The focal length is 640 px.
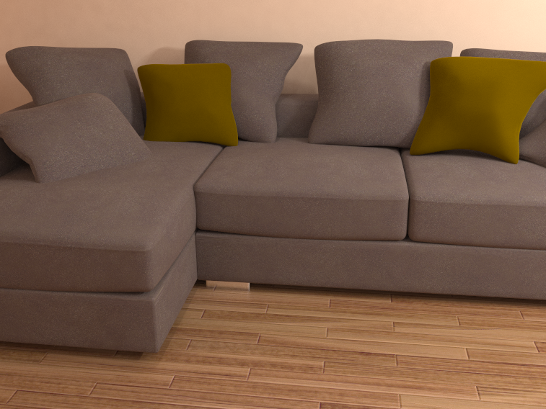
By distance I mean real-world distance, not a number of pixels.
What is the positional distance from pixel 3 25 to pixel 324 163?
8.62 feet

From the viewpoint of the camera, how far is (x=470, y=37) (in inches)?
156

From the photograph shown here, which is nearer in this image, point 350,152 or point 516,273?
point 516,273

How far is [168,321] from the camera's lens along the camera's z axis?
269cm

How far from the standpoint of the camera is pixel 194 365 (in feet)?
8.47

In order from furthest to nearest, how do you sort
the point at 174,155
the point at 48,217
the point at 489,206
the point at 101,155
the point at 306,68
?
the point at 306,68 → the point at 174,155 → the point at 101,155 → the point at 489,206 → the point at 48,217

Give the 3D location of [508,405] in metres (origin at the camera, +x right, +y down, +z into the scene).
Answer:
(0.84, 0.72, 2.35)

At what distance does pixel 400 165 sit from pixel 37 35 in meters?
2.69

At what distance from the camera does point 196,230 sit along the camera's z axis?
313cm

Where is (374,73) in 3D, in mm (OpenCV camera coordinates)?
(554, -719, 3488)

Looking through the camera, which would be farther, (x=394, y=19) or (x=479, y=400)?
(x=394, y=19)

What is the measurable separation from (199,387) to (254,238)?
82 cm

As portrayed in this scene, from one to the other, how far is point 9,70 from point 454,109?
3061 millimetres

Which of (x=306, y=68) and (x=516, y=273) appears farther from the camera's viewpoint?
(x=306, y=68)

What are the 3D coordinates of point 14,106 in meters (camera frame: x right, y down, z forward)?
(-1.87, -0.71, 4.53)

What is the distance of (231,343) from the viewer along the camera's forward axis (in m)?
2.73

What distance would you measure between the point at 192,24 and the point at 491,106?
202 centimetres

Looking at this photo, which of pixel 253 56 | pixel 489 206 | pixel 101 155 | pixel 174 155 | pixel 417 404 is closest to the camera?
pixel 417 404

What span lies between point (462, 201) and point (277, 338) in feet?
3.30

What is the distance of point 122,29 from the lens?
4.23 meters

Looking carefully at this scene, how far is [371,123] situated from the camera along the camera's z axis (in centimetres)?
349

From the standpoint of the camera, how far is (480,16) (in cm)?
392

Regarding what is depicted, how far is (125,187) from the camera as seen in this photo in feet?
9.39
